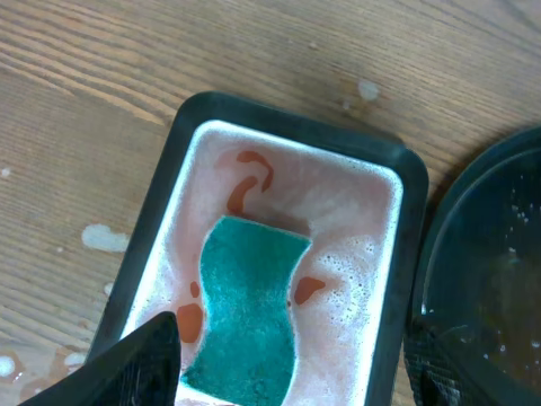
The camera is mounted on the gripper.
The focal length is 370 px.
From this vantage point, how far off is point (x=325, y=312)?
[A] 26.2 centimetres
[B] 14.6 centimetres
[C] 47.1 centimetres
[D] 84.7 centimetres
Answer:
[A]
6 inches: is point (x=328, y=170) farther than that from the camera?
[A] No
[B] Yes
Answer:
[B]
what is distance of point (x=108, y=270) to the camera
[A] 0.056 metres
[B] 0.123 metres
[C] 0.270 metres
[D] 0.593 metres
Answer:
[C]
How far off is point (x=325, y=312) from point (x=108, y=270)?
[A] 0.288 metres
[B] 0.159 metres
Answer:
[B]
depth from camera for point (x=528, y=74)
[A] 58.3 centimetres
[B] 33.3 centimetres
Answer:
[B]
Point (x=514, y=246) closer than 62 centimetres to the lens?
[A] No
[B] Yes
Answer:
[B]
